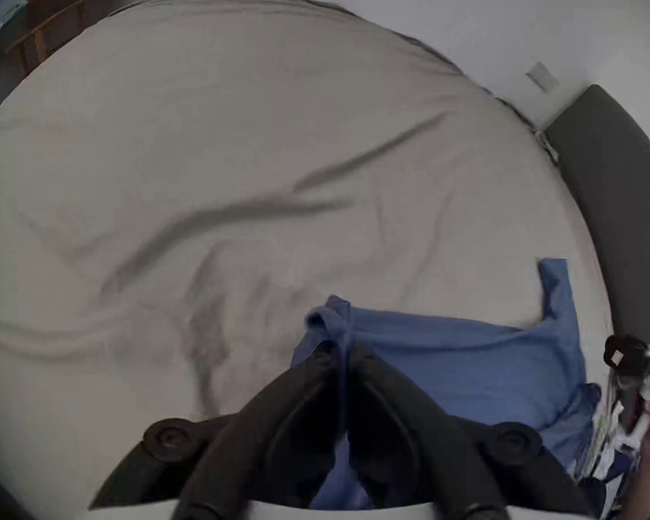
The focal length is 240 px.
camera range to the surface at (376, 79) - 359 mm.
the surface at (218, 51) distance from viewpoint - 267 mm.
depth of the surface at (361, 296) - 199 mm.
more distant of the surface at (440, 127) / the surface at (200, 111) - The surface at (440, 127).
